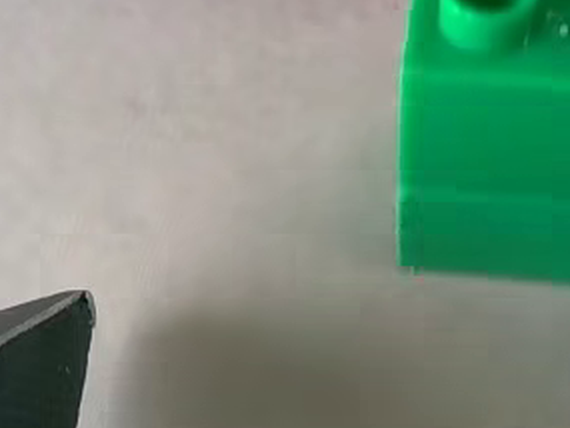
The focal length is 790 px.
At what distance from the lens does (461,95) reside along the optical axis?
0.269 feet

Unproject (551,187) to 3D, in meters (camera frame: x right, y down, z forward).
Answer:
(0.030, -0.003, 0.090)

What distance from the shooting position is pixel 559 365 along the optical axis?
99 millimetres

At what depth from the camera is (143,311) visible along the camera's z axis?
0.110 m

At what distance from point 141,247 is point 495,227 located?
0.166 ft

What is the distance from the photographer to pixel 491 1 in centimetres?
8.4

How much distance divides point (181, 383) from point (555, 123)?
2.24 inches

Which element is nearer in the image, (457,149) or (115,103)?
(457,149)

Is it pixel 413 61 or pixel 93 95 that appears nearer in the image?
pixel 413 61

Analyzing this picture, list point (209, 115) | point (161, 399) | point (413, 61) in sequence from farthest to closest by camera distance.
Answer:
point (209, 115)
point (161, 399)
point (413, 61)

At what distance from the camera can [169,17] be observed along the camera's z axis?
13.9cm

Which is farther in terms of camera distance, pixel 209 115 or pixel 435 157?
pixel 209 115

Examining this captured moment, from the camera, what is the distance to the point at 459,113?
0.275ft

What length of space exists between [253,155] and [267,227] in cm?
1.3

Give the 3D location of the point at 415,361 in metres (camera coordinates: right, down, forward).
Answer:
(0.017, 0.019, 0.102)

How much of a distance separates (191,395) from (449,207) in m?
0.041

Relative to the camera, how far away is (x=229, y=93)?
0.129 metres

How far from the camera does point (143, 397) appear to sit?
0.338ft

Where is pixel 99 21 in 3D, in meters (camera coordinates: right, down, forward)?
(-0.033, -0.034, 0.141)

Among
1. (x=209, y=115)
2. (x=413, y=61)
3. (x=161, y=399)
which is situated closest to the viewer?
(x=413, y=61)

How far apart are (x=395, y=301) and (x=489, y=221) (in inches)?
0.73

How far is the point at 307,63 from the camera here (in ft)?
0.426
